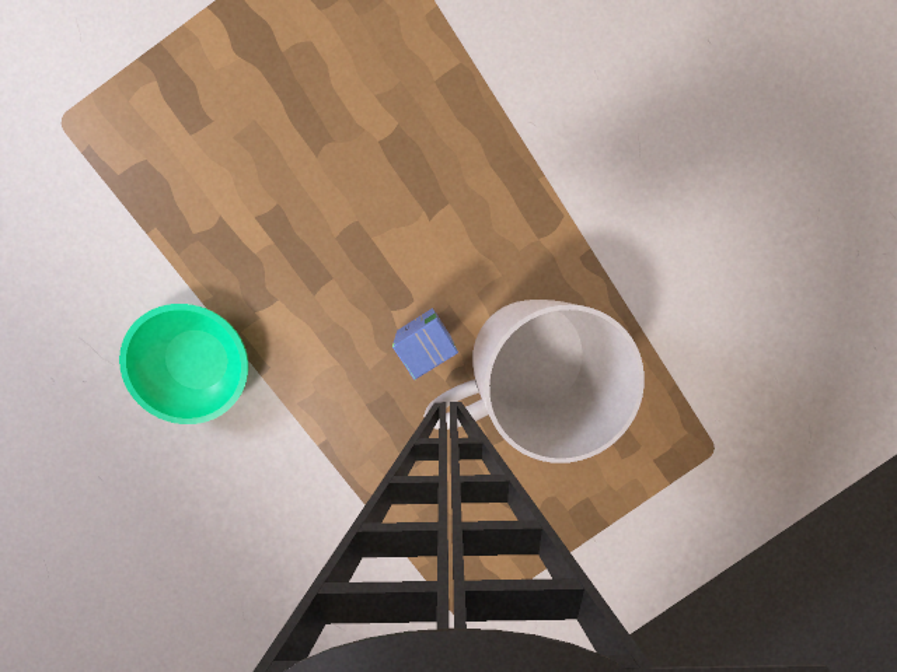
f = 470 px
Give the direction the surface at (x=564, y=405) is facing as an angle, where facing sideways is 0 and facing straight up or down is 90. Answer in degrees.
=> 6 degrees
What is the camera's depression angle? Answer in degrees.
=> 81 degrees
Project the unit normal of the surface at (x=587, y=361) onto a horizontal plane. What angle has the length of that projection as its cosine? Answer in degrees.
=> 7 degrees
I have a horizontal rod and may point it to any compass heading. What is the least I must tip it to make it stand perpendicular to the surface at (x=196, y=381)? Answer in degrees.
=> 89 degrees
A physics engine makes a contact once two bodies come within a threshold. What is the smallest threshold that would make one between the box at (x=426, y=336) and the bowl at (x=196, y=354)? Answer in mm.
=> 102 mm
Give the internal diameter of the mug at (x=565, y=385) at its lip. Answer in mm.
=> 86 mm
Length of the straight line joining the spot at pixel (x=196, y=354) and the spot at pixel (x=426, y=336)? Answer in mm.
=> 177 mm
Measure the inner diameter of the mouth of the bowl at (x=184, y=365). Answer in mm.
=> 74 mm
